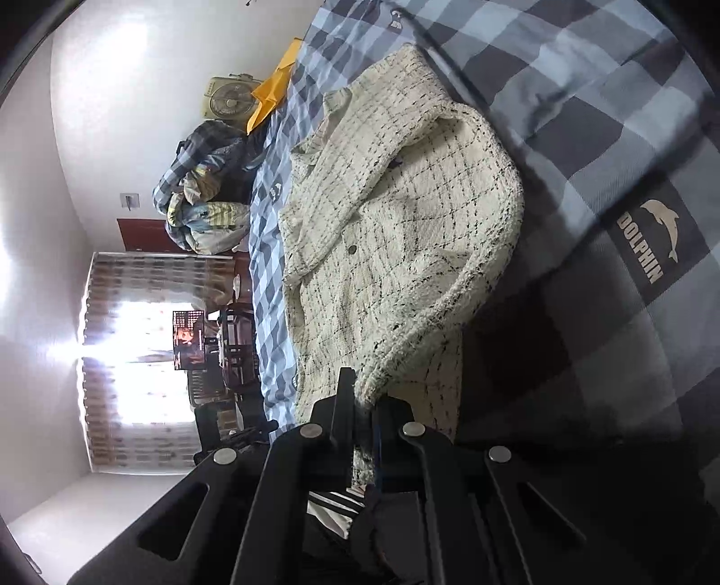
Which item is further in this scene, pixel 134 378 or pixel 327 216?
pixel 134 378

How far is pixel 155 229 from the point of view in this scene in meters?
2.687

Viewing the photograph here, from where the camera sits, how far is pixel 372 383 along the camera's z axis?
0.349ft

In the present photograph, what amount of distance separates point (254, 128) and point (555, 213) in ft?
3.927

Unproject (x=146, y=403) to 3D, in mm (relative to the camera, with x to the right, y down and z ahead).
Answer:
(-2657, 1217, 2511)

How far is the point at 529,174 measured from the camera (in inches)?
7.32

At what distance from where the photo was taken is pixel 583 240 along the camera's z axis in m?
0.154

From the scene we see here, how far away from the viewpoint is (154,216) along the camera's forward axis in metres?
2.498

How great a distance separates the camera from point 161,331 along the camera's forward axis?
289.2 cm

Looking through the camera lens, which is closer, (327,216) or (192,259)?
(327,216)

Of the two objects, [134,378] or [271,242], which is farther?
[134,378]

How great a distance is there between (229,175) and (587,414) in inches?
81.44

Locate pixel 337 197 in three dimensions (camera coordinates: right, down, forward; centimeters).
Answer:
(-3.7, -16.9, 41.3)

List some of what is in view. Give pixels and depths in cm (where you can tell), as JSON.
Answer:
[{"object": "small fan", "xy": [227, 97], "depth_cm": 137.9}, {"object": "curtained bright window", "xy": [135, 360]}, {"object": "jacket", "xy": [395, 216], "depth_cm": 31.0}, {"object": "bedsheet", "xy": [607, 113]}]

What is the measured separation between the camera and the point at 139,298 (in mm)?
2779

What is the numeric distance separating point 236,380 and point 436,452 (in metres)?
2.781

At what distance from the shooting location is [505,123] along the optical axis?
0.651ft

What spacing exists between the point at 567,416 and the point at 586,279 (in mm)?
109
